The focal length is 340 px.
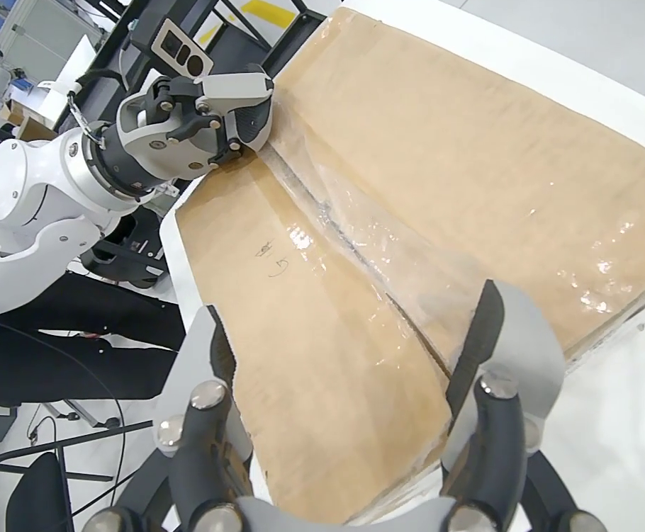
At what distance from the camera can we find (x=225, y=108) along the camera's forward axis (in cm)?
25.7

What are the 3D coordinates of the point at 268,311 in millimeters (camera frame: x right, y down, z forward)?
(-34, 30, 213)

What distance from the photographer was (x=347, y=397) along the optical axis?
0.161 metres

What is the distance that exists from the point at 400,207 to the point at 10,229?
346 millimetres

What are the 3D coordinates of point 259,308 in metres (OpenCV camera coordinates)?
(-0.040, 0.028, 0.218)

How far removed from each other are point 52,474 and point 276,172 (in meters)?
1.347

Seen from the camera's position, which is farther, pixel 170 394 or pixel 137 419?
pixel 137 419

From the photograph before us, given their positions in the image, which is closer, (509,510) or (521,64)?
(509,510)

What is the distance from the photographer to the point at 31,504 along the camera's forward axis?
3.426 ft

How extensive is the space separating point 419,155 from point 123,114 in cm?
22.8

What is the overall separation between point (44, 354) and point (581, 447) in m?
0.943

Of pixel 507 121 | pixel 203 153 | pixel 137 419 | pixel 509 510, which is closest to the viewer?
pixel 509 510

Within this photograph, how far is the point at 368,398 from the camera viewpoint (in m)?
0.154

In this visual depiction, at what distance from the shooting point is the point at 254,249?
0.242 m

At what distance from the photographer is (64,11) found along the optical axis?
282.5 cm

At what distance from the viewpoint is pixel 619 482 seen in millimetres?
196

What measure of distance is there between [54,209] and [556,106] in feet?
1.260

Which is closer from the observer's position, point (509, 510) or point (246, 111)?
point (509, 510)

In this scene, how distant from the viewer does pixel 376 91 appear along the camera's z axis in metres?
0.220

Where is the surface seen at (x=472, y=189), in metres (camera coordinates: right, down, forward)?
(0.070, -0.035, 0.158)

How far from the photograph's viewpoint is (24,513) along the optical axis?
3.417 feet

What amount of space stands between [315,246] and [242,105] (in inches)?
4.98

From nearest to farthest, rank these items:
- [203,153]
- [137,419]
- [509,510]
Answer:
[509,510]
[203,153]
[137,419]
